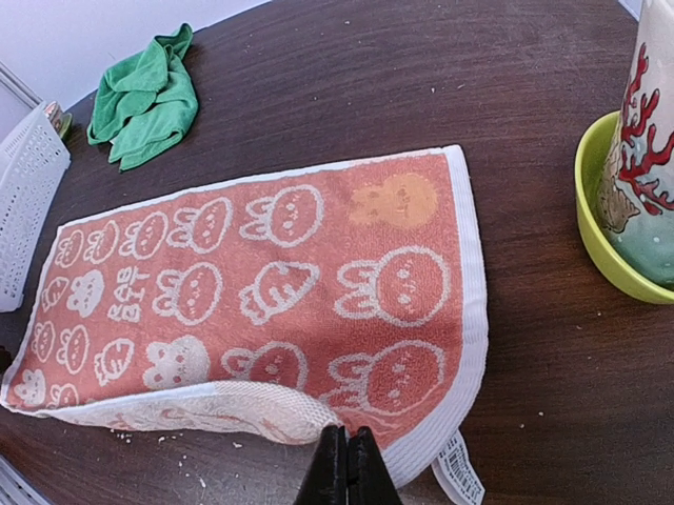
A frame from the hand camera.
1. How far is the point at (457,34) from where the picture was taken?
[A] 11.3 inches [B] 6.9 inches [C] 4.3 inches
A
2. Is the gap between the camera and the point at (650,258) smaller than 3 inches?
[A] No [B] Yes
A
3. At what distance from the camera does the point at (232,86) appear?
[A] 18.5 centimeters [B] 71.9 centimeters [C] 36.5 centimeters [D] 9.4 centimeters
C
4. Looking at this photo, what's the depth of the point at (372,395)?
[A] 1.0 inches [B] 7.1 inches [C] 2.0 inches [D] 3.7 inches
B
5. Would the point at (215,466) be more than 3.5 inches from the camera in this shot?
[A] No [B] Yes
B
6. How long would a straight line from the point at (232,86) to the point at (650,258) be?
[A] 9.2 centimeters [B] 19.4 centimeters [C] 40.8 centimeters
C
